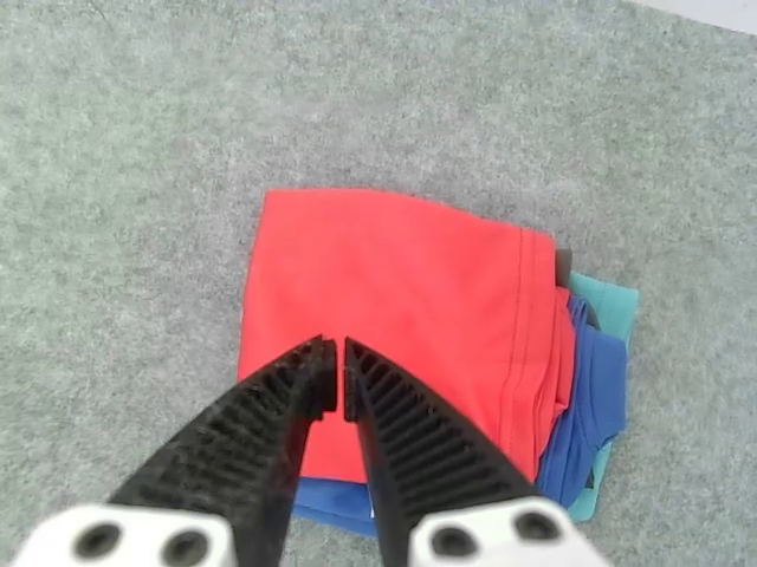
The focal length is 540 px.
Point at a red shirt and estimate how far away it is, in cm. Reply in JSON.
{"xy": [390, 284], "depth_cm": 27.8}
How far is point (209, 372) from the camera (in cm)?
30.1
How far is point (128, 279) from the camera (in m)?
0.301
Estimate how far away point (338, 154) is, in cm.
33.4
